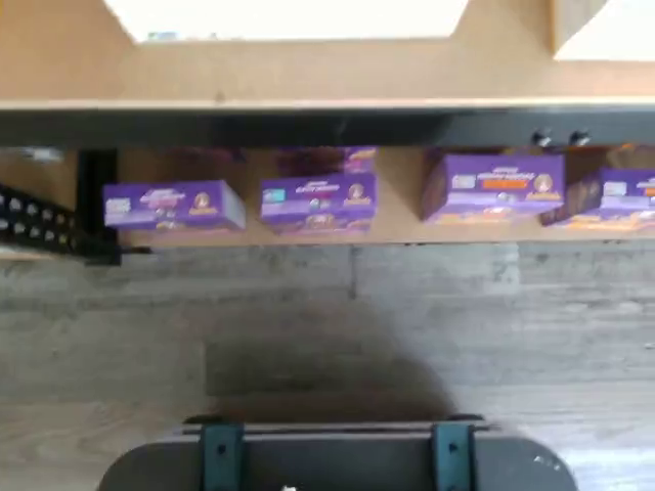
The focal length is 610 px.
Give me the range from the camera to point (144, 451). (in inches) approximately 26.0 in
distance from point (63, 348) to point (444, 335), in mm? approximately 620 mm
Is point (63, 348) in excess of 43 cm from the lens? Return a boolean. true
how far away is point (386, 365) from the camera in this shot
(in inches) approximately 39.2 in
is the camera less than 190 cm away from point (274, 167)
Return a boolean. true
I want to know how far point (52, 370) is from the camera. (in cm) approximately 101.1 cm
